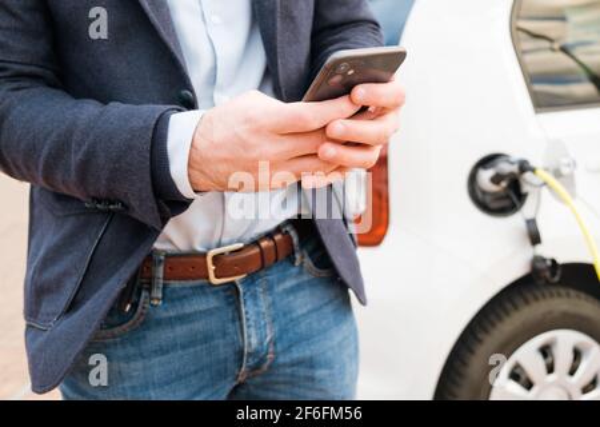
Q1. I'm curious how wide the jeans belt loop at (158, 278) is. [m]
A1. 0.012 meters

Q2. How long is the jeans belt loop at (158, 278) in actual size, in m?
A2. 0.062 meters

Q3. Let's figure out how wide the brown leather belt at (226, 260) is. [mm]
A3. 39 millimeters

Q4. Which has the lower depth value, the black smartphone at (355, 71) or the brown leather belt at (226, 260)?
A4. The black smartphone

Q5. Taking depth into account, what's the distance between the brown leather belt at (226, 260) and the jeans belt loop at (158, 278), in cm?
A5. 8.1 centimeters

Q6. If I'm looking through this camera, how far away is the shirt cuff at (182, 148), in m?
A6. 1.061 meters

